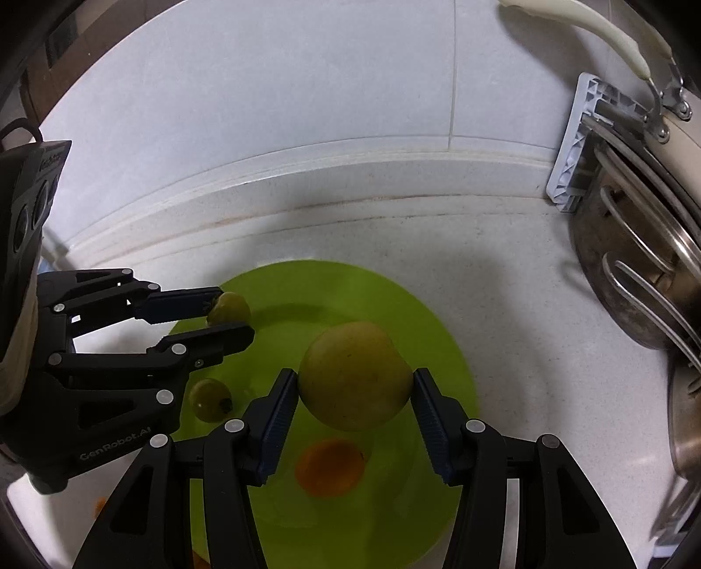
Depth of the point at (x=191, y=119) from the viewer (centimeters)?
I'd say 17.0 cm.
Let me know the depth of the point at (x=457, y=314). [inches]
It's about 7.1 in away.
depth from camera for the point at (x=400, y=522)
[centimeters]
I'd estimate 10.2 cm.
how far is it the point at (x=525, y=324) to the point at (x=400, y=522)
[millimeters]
The distance is about 154 mm.
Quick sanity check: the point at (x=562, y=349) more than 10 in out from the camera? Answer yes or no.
no
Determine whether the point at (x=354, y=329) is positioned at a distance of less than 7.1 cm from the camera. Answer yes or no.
no
